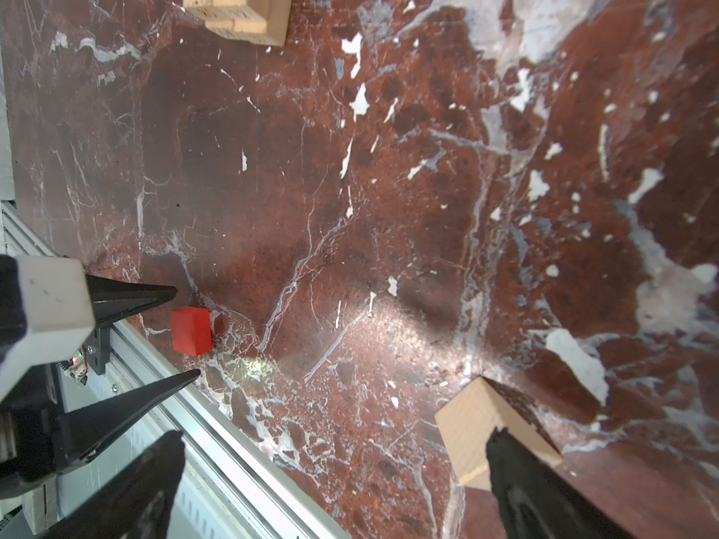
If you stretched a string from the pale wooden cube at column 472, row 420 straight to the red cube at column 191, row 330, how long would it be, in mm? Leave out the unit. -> 190
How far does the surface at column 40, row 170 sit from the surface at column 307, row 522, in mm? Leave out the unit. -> 507
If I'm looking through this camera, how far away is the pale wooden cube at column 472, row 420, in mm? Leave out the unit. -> 128
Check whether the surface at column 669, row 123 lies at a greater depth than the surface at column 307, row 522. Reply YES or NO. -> NO.
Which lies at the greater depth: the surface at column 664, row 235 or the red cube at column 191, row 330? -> red cube at column 191, row 330
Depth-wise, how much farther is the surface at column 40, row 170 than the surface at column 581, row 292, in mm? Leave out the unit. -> 250
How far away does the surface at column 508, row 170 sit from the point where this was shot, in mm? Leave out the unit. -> 120
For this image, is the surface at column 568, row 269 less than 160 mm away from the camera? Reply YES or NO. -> YES.
